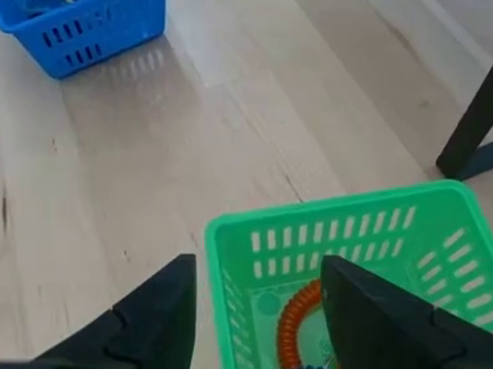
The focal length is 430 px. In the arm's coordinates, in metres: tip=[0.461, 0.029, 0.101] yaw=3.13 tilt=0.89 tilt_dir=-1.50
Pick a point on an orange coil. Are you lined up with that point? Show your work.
Orange coil: at (302, 303)
Spot straight below the gripper: (268, 354)
Offset right in the image ≈ 0.018 m
Offset up in the image ≈ 0.021 m
Image right, in the arm's axes = (cos(yaw), sin(yaw)) = (cos(3.13), sin(3.13)) = (-1.000, 0.012)
Image up, in the arm's axes = (-sin(yaw), cos(yaw)) = (-0.012, -1.000)
Move = offset right * image right + offset up * image up = 0.018 * (-1.000, 0.012) + 0.021 * (-0.012, -1.000) = (-0.018, -0.021) m
Goal = tip + move = (0.461, 0.029) + (-0.018, -0.021) = (0.443, 0.008) m
Distance to move = sqrt((-0.018)^2 + (-0.021)^2) = 0.028 m
Lined up (within 0.02 m)? 0.028 >= 0.02, so no
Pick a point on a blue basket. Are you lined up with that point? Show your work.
Blue basket: at (71, 36)
Spot straight below the gripper: (268, 354)
Offset right in the image ≈ -0.117 m
Offset up in the image ≈ 0.192 m
Image right, in the arm's axes = (cos(yaw), sin(yaw)) = (cos(3.13), sin(3.13)) = (-1.000, 0.012)
Image up, in the arm's axes = (-sin(yaw), cos(yaw)) = (-0.012, -1.000)
Move = offset right * image right + offset up * image up = -0.117 * (-1.000, 0.012) + 0.192 * (-0.012, -1.000) = (0.115, -0.193) m
Goal = tip + move = (0.461, 0.029) + (0.115, -0.193) = (0.576, -0.164) m
Distance to move = sqrt(0.115^2 + (-0.193)^2) = 0.225 m
Lined up (within 0.02 m)? 0.225 >= 0.02, so no
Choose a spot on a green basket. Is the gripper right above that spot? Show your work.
Green basket: at (411, 231)
Spot straight below the gripper: (268, 354)
Offset right in the image ≈ 0.069 m
Offset up in the image ≈ 0.049 m
Image right, in the arm's axes = (cos(yaw), sin(yaw)) = (cos(3.13), sin(3.13)) = (-1.000, 0.012)
Image up, in the arm's axes = (-sin(yaw), cos(yaw)) = (-0.012, -1.000)
Move = offset right * image right + offset up * image up = 0.069 * (-1.000, 0.012) + 0.049 * (-0.012, -1.000) = (-0.070, -0.048) m
Goal = tip + move = (0.461, 0.029) + (-0.070, -0.048) = (0.391, -0.019) m
Distance to move = sqrt((-0.070)^2 + (-0.048)^2) = 0.085 m
Lined up (within 0.02 m)? 0.085 >= 0.02, so no
